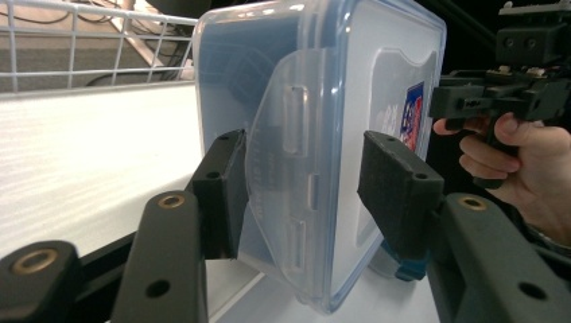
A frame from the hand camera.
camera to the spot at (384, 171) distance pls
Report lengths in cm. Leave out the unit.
9.1
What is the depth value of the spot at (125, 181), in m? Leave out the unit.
0.372
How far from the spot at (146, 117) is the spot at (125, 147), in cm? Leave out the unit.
7.7
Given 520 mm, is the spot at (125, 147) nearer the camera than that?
yep
